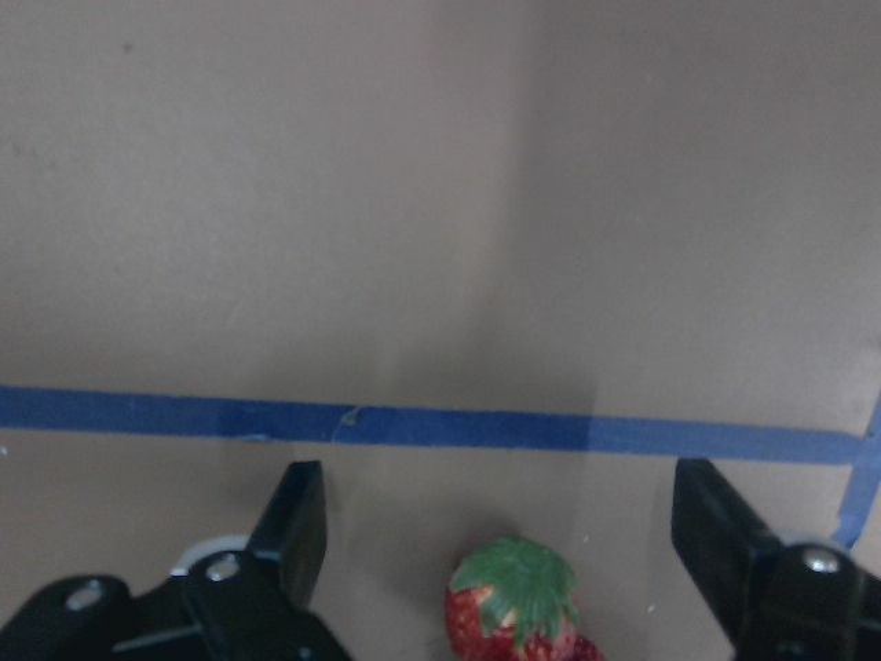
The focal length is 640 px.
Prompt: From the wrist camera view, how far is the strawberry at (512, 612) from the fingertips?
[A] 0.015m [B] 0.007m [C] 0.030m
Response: [C] 0.030m

